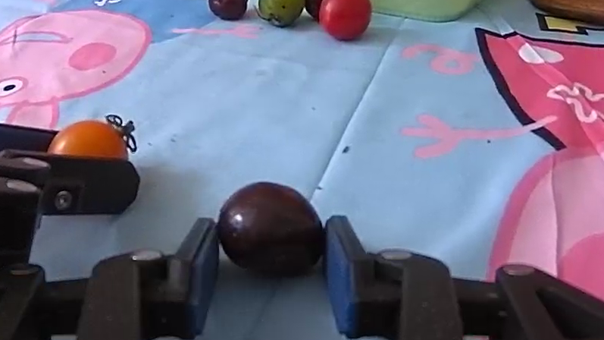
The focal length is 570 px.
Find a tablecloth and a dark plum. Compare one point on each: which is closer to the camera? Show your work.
Tablecloth: at (358, 105), depth ≈ 23.8 cm
Dark plum: at (271, 230), depth ≈ 13.1 cm
Compare the depths: 13.1 < 23.8
Closer to the camera: dark plum
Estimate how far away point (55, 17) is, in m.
0.356
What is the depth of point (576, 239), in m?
0.155
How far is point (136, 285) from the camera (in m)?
0.083
